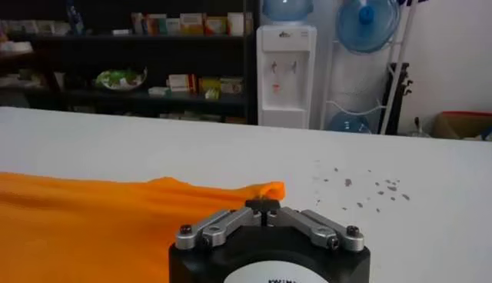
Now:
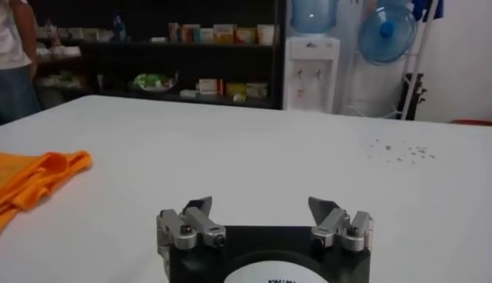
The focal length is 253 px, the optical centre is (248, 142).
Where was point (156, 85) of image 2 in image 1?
[121, 84]
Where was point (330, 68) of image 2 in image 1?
[307, 61]
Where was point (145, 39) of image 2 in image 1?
[106, 32]
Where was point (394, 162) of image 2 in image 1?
[354, 209]
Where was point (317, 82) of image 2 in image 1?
[293, 76]
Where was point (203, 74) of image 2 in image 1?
[173, 70]
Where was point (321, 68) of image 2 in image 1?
[297, 60]
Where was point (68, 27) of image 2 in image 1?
[21, 19]
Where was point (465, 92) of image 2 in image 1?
[453, 82]
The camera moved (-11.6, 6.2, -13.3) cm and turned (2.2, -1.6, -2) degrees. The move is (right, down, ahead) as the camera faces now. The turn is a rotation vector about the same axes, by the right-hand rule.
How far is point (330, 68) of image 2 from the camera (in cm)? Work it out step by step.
In image 1: (307, 61)
Lens distortion: small
Corrected for the turn = (307, 61) rotated by (-2.2, 1.6, 2) degrees = (316, 73)
Shift in x = 316 − 330 = -14 px
Pixels from centre = 316 − 248 = 68 px
Depth = (focal length × move right − pixels from centre × move ahead) / shift = (253 × (-11.6) − 68 × (-13.3)) / (-14) = (-2934.8 − (-904.4)) / (-14) = -2030.4 / (-14) = 145.0 cm
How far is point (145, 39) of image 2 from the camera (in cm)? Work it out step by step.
In image 1: (106, 32)
Lens distortion: small
Corrected for the turn = (106, 32) rotated by (-2.2, 1.6, 2) degrees = (121, 40)
Shift in x = 121 − 145 = -24 px
Pixels from centre = 121 − 248 = -127 px
Depth = (focal length × move right − pixels from centre × move ahead) / shift = (253 × (-11.6) − (-127) × (-13.3)) / (-24) = (-2934.8 − 1689.1) / (-24) = -4623.9 / (-24) = 192.7 cm
